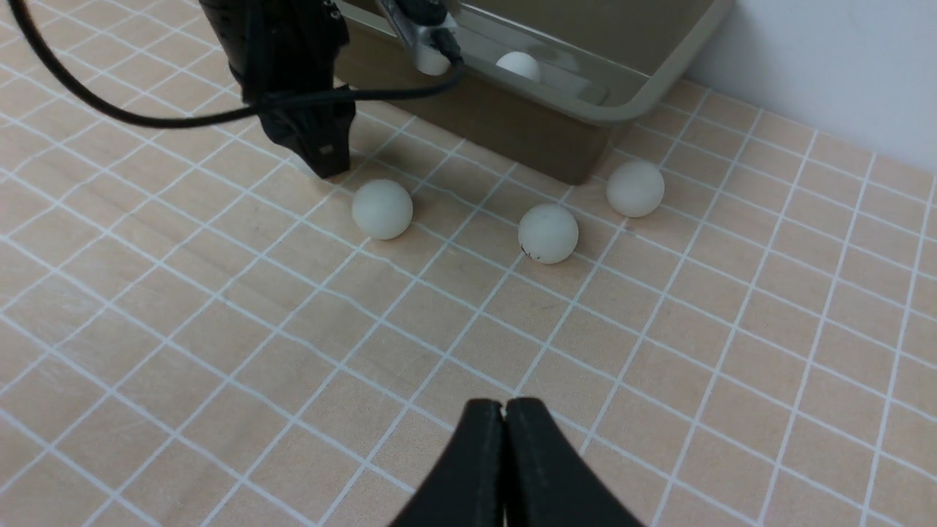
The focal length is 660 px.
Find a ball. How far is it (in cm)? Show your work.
Location: (547, 233)
Edge pixels: (518, 234), (578, 234)
Apparent span = 578 - 518 = 60 px
Physical span ≈ 3.9 cm
Depth = focal length · physical span / apparent span = 660 · 3.9 / 60 = 42.9 cm
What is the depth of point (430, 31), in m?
0.388
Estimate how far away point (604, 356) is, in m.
0.404
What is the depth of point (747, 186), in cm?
51.2
